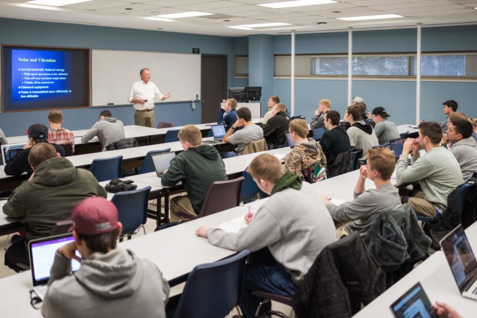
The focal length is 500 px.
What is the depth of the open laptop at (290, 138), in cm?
632.8
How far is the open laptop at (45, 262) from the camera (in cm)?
227.3
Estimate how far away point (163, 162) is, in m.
4.72
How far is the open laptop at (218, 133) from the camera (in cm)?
744.9
